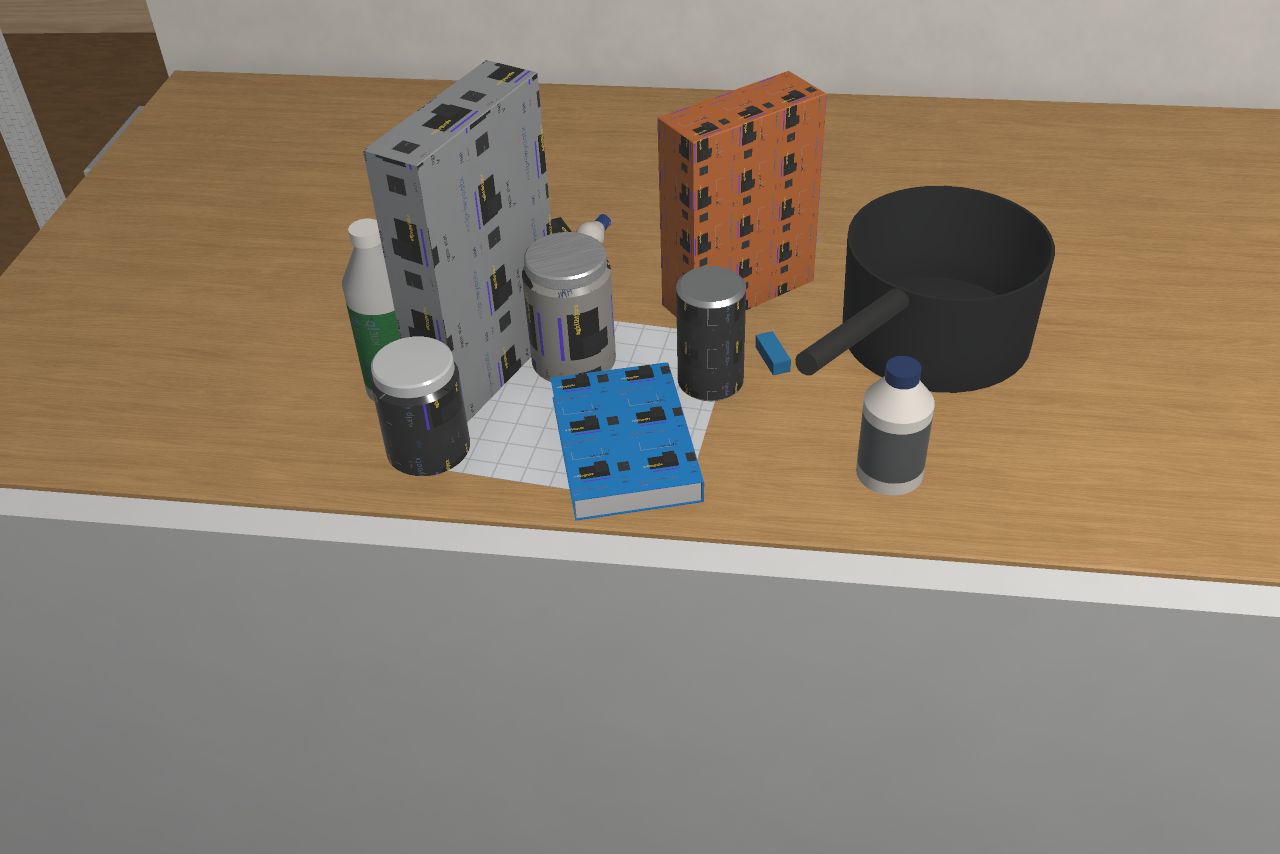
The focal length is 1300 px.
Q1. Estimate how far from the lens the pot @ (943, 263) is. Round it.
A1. Approx. 5 ft.

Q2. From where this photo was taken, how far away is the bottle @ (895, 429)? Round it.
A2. Approx. 4 ft.

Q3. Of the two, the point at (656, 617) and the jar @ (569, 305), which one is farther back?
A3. The jar @ (569, 305).

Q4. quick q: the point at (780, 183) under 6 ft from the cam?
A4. Yes.

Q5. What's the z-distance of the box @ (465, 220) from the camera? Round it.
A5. Approx. 4 ft.

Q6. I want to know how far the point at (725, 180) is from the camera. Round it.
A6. Approx. 4 ft.

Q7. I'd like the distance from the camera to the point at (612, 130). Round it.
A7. Approx. 6 ft.

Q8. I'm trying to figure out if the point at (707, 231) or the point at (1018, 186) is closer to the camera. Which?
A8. The point at (707, 231).

